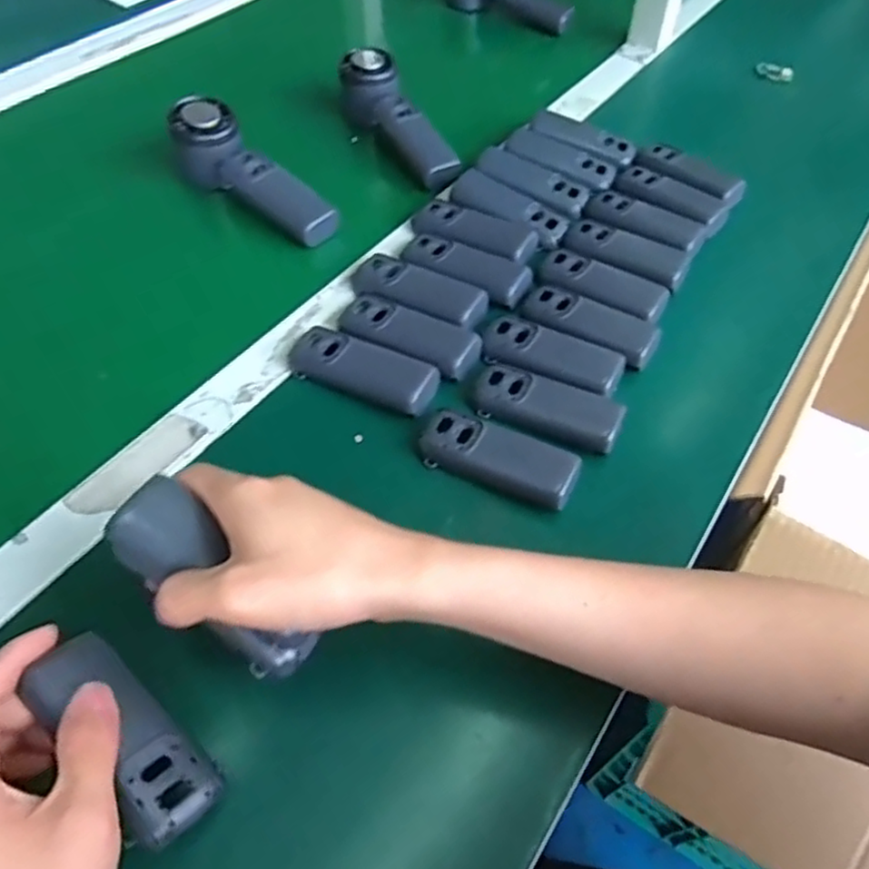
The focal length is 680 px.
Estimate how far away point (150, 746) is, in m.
0.313
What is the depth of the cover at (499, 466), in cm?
44.0
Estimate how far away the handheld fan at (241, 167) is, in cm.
57.1
